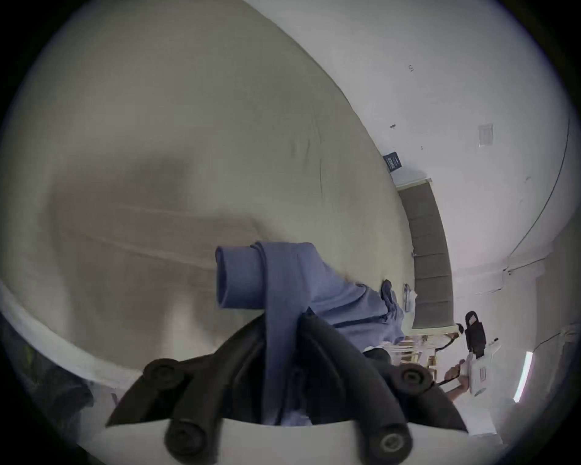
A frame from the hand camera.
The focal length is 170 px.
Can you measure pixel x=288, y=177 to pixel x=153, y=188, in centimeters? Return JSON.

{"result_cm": 16.8}

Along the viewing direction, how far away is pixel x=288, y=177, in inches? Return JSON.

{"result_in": 9.1}

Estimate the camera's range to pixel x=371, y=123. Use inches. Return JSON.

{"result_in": 35.9}

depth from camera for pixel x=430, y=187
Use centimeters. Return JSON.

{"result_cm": 109.1}

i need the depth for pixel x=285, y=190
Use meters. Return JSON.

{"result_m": 0.222}

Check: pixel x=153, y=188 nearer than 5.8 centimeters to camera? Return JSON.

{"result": false}

